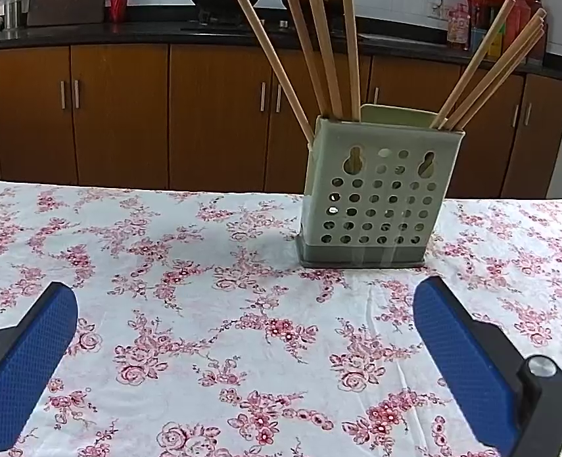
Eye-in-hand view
Query: Depth check: which is nearer the camera, pixel x=240, y=127 or pixel x=174, y=416? Format: JSON
Result: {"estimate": "pixel x=174, y=416"}
Query: For this image, determine the depth of pixel x=98, y=452. [millimetres] No need to be exact. Format: JSON
Result: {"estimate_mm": 186}
Query: I'm checking: pixel x=272, y=259 further than 500 millimeters from the camera? Format: JSON
Result: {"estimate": false}
Query: Need depth of pixel x=296, y=425 from the camera. [millimetres] No need to be exact. Format: JSON
Result: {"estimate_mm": 227}
Query: Looking at this photo, what's the depth of pixel x=404, y=131 in millimetres? No need to be exact. Format: JSON
Result: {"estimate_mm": 311}
